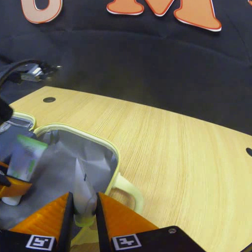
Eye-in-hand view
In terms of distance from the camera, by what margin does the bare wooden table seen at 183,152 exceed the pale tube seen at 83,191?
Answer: The bare wooden table seen at 183,152 is farther by 0.320 m.
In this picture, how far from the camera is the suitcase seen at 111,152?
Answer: The camera is 0.322 m from the suitcase seen at 111,152.
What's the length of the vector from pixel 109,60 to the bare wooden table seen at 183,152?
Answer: About 0.423 m apart.
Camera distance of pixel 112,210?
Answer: 0.106 m.
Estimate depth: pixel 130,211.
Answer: 0.106 m.
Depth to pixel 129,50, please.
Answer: That's 0.483 m.
